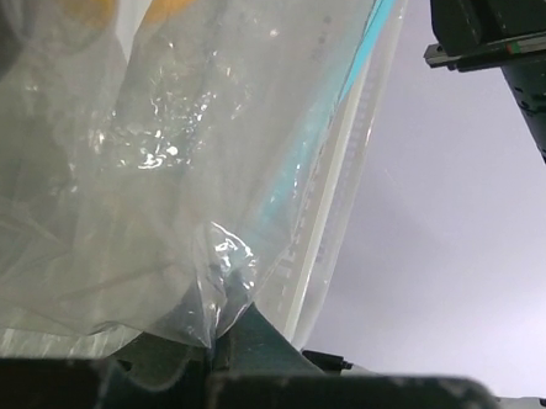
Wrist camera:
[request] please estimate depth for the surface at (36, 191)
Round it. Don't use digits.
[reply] twenty centimetres
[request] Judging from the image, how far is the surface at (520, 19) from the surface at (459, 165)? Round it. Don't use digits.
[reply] fifty-seven centimetres
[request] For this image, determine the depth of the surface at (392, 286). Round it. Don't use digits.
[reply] seventy-eight centimetres
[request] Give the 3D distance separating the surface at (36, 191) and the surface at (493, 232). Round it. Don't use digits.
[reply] seventy centimetres
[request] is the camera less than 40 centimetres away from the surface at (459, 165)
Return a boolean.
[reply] false
